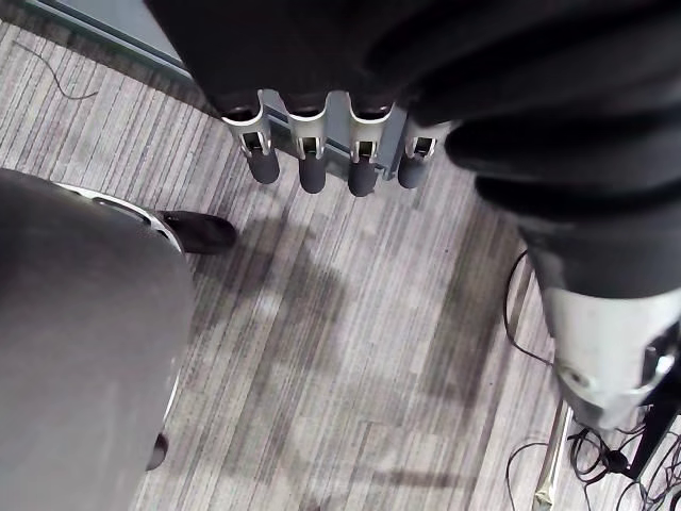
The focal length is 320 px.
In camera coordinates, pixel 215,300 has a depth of 23 inches.
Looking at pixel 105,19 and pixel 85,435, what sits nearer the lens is pixel 85,435.
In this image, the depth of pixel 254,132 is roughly 5 inches.
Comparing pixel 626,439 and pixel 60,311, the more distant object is pixel 626,439.
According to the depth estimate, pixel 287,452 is 25 inches from the camera.
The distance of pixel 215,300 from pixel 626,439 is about 50 inches.
